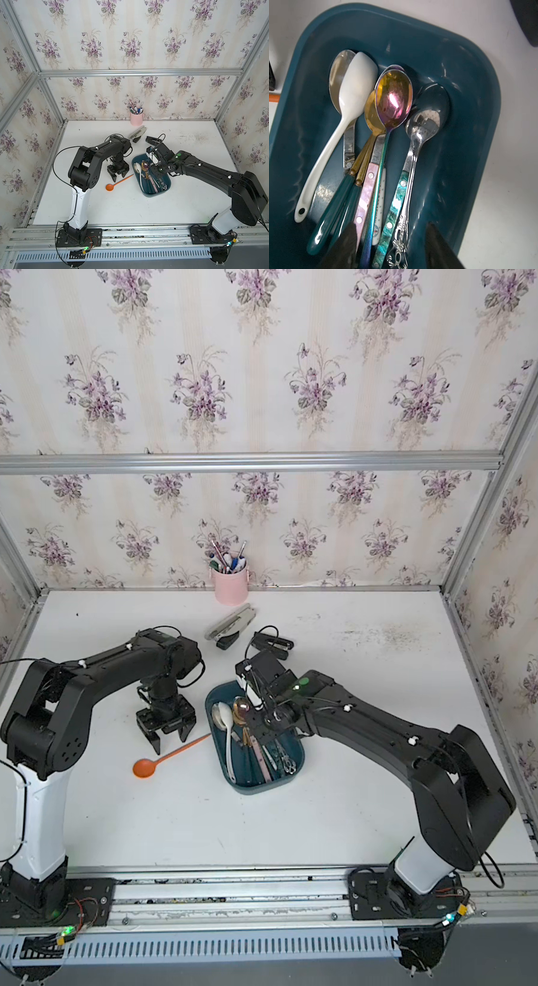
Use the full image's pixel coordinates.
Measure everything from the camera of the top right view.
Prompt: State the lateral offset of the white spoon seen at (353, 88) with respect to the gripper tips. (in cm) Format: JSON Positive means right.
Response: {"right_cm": -3.3}

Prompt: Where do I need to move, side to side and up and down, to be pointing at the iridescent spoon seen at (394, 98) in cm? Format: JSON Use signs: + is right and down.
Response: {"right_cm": 0.7, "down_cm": -5.2}

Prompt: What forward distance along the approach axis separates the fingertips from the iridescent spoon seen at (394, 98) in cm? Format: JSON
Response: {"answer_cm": 9.8}

